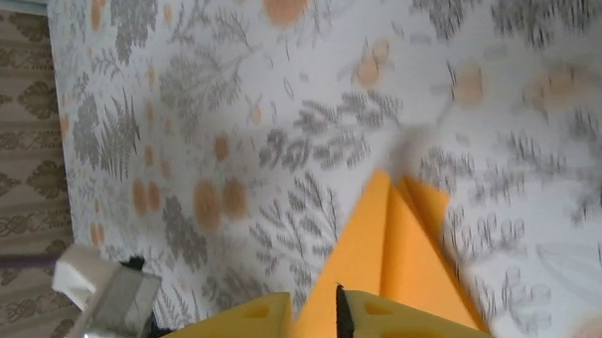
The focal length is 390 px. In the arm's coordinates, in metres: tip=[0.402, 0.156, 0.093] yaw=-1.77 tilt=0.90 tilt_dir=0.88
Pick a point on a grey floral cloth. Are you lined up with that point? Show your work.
Grey floral cloth: at (245, 67)
Spot straight below the gripper: (470, 244)
Gap right in the image ≈ -0.144 m
Gap up in the image ≈ 0.087 m
Image right, in the arm's axes = (cos(yaw), sin(yaw)) = (cos(-1.77), sin(-1.77)) = (-0.198, -0.980)
Image up, in the arm's axes = (-sin(yaw), cos(yaw)) = (0.980, -0.198)
Move = gap right · image right + gap up · image up = -0.144 · (-0.198, -0.980) + 0.087 · (0.980, -0.198) = (0.114, 0.124) m
Goal = tip + move = (0.402, 0.156) + (0.114, 0.124) = (0.516, 0.280) m
Length of the move = √(0.114² + 0.124²) = 0.168 m
Lined up (within 0.02 m)? 0.168 ≥ 0.02, so no
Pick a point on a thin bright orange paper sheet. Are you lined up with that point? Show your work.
Thin bright orange paper sheet: at (384, 255)
Spot straight below the gripper: (470, 244)
Gap right in the image ≈ -0.037 m
Gap up in the image ≈ -0.012 m
Image right, in the arm's axes = (cos(yaw), sin(yaw)) = (cos(-1.77), sin(-1.77)) = (-0.198, -0.980)
Image up, in the arm's axes = (-sin(yaw), cos(yaw)) = (0.980, -0.198)
Move = gap right · image right + gap up · image up = -0.037 · (-0.198, -0.980) + (-0.012) · (0.980, -0.198) = (-0.004, 0.039) m
Goal = tip + move = (0.402, 0.156) + (-0.004, 0.039) = (0.398, 0.195) m
Length of the move = √((-0.004)² + 0.039²) = 0.039 m
Lined up (within 0.02 m)? 0.039 ≥ 0.02, so no
